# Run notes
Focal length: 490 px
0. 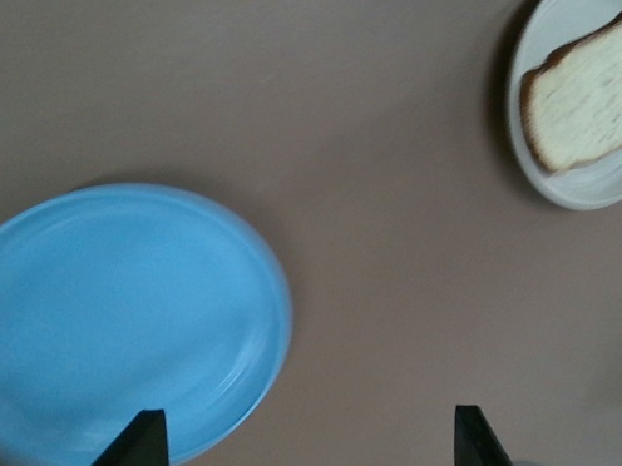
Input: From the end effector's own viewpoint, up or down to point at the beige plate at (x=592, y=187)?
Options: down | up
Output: up
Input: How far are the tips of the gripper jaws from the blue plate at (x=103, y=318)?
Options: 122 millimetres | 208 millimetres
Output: 208 millimetres
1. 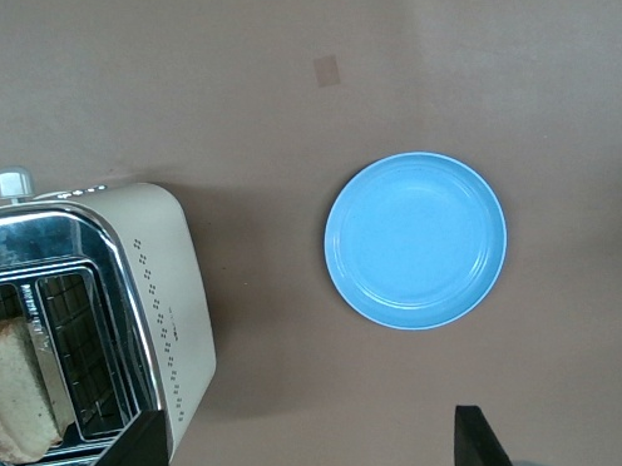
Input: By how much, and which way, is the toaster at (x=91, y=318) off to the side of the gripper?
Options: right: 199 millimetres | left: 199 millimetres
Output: left: 199 millimetres
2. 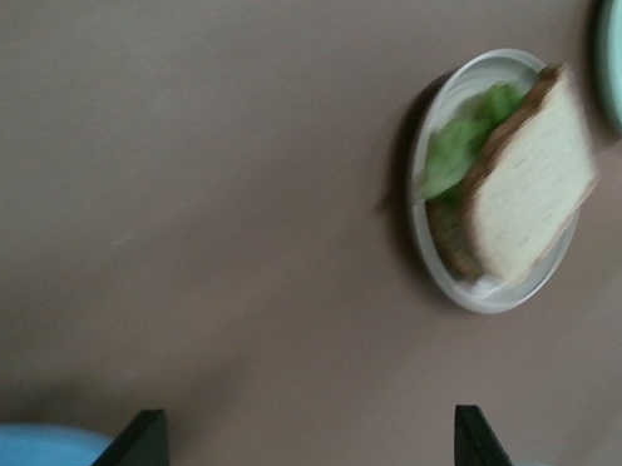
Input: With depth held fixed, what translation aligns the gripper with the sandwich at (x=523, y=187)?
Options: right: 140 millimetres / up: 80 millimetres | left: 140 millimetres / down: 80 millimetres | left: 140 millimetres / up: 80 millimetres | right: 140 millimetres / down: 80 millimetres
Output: right: 140 millimetres / up: 80 millimetres
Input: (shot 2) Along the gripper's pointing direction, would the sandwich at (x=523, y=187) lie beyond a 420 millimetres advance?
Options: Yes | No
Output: No
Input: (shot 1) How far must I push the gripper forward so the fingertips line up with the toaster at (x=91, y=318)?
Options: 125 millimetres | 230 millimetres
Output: 230 millimetres
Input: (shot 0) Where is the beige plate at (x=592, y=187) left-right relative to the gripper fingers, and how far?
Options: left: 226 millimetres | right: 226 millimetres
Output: right: 226 millimetres
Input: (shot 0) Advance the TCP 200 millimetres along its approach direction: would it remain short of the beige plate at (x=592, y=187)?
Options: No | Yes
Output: Yes
